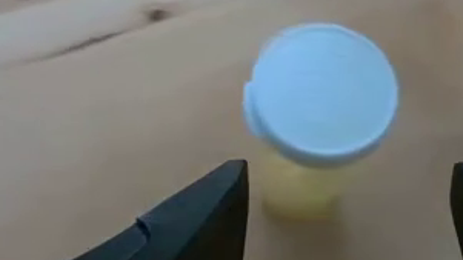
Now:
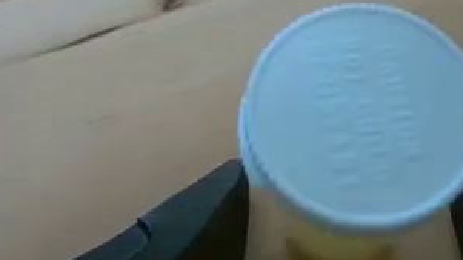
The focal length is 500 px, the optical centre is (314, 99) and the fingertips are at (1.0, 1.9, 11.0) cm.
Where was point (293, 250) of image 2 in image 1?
[265, 207]
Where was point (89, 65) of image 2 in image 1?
[90, 67]
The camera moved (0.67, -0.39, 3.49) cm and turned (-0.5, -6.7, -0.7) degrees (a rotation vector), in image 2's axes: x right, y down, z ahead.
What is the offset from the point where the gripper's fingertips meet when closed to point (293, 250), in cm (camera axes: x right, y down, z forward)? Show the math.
Match in image 1: (265, 207)
Lens distortion: small
With the camera's turn undone = (265, 207) rotated by (0.5, 6.7, 0.7) degrees = (322, 202)
Parallax in y = 202 - 250 = -48 px
Pixels from centre = 202 - 99 = 103 px
Depth = (focal length * move down - pixels from centre * move ahead) / parallax = (500 * (-0.39) - 103 * 3.49) / (-48) = (-195 - 359.47) / (-48) = -554.47 / (-48) = 11.6 cm
Right of the camera = (x - centre x) * depth / focal length = (293 - 314) * 11.6 / 500 = -0.5 cm
Down from the camera = (y - centre y) * depth / focal length = (250 - 99) * 11.6 / 500 = 3.5 cm
From the fingertips = (right, down, depth) - fingertips = (-0.5, 3.5, 11.6) - (1.0, 1.9, 11.0) = (-1.5, 1.6, 0.6) cm
Between the fingers? maybe
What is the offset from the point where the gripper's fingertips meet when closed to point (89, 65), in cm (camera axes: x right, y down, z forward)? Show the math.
Match in image 1: (90, 67)
Lens distortion: small
With the camera's turn undone = (90, 67) rotated by (0.5, 6.7, 0.7) degrees = (157, 62)
Parallax in x = 157 - 89 = 68 px
Pixels from centre = 157 - 314 = -157 px
Depth = (focal length * move right - pixels from centre * move ahead) / parallax = (500 * 0.67 - (-157) * 3.49) / 68 = (335 - (-547.93)) / 68 = 882.93 / 68 = 13.0 cm
Right of the camera = (x - centre x) * depth / focal length = (89 - 314) * 13.0 / 500 = -5.8 cm
Down from the camera = (y - centre y) * depth / focal length = (65 - 99) * 13.0 / 500 = -0.9 cm
From the fingertips = (right, down, depth) - fingertips = (-5.8, -0.9, 13.0) - (1.0, 1.9, 11.0) = (-6.8, -2.8, 2.0) cm
Between the fingers? no
